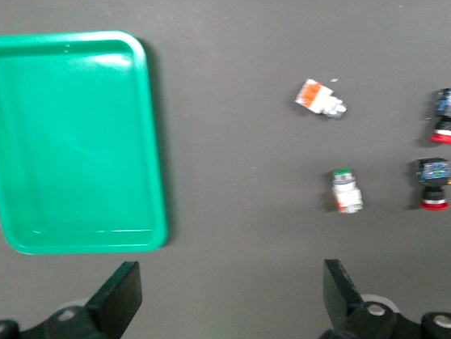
> How much space is there between your fingertips and the green tray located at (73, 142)? [mm] Return JSON.
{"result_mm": 432}
> How much space is there between your fingertips and the orange block? [mm] Return JSON.
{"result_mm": 326}
> How much space is there between your fingertips and the white green-tipped button? [mm] Return JSON.
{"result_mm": 333}
